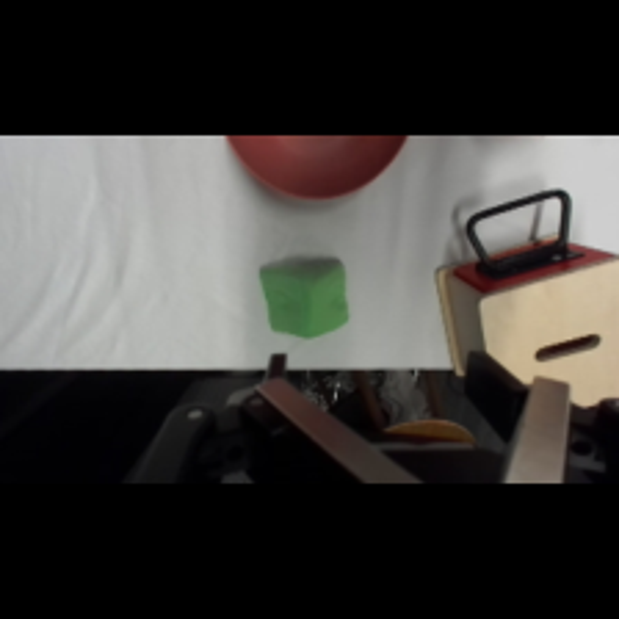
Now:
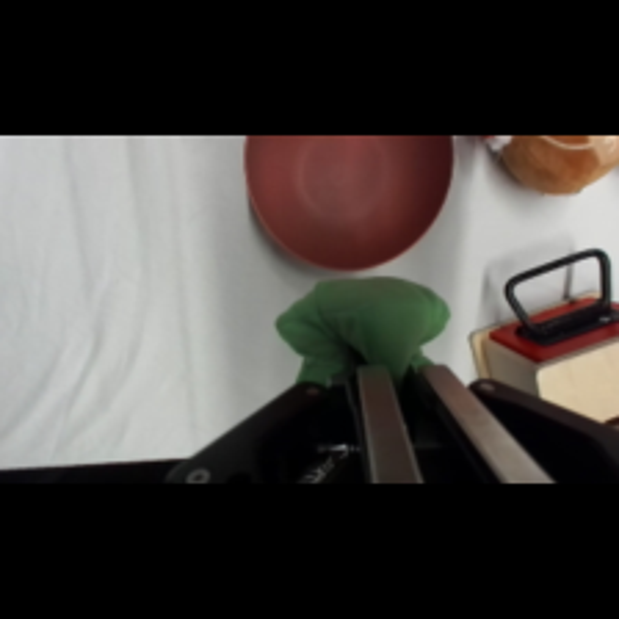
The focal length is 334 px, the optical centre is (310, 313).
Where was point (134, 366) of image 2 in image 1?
[121, 283]
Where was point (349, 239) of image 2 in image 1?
[321, 168]
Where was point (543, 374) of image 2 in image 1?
[484, 303]
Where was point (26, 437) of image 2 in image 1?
[29, 342]
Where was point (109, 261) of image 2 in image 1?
[93, 180]
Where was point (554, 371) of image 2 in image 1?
[495, 301]
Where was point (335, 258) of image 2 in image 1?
[304, 185]
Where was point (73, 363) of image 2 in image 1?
[66, 277]
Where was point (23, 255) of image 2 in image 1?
[13, 170]
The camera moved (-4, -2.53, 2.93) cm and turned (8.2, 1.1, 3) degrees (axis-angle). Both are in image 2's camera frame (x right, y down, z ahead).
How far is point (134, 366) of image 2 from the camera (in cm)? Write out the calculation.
Match in image 1: (121, 283)
Lens distortion: small
Without the rotation = (121, 283) rotated by (-8.2, -1.1, -3) degrees = (112, 341)
Shift in y = 341 - 366 = -25 px
Pixels from centre = 341 - 313 = 28 px
Depth = (focal length · move down - pixels from centre · move ahead) / shift = (334 · (-2.53) - 28 · 2.93) / (-25) = (-845.02 - 82.04) / (-25) = -927.06 / (-25) = 37.1 cm
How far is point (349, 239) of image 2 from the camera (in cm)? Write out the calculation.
Match in image 1: (321, 168)
Lens distortion: small
Without the rotation = (321, 168) rotated by (-8.2, -1.1, -3) degrees = (308, 222)
Shift in x = 308 - 349 = -41 px
Pixels from centre = 308 - 310 = -2 px
Depth = (focal length · move right - pixels from centre · move ahead) / shift = (334 · (-4) - (-2) · 2.93) / (-41) = (-1336 - (-5.86)) / (-41) = -1330.14 / (-41) = 32.4 cm
